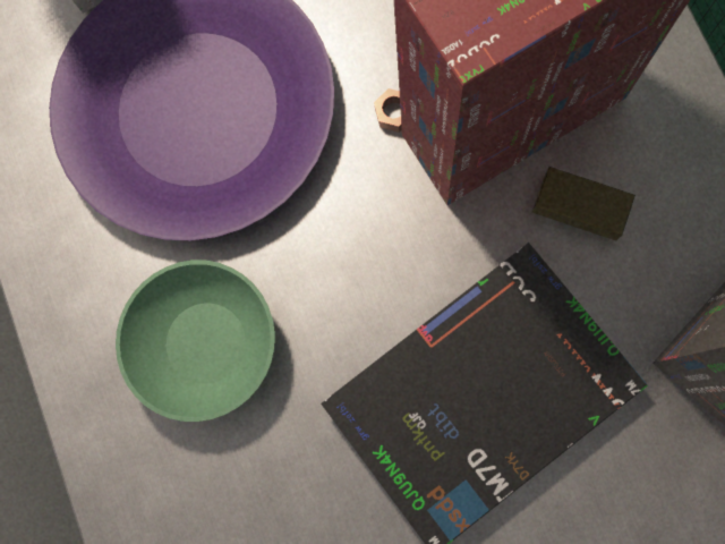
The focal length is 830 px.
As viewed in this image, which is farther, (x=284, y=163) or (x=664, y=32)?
(x=284, y=163)

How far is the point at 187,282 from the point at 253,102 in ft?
0.469

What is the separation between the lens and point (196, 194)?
1.981 feet

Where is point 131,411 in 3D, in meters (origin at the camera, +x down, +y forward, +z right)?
(0.099, 0.587, -0.163)

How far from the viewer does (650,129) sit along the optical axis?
23.46 inches

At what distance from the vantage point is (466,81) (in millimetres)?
379

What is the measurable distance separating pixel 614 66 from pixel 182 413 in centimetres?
35.2

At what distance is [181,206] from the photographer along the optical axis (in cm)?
59.8

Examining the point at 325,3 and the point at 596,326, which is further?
the point at 325,3

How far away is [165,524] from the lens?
572mm

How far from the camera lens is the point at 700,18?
131.5 cm

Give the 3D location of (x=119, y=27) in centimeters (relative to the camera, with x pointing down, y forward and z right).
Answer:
(-18.2, 62.1, -18.1)

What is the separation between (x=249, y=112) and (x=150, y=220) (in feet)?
0.355

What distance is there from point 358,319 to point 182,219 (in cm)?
14.3

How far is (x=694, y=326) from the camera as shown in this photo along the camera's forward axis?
539 millimetres

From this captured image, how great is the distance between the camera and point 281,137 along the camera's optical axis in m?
0.606

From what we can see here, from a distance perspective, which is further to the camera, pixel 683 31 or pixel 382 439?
pixel 683 31
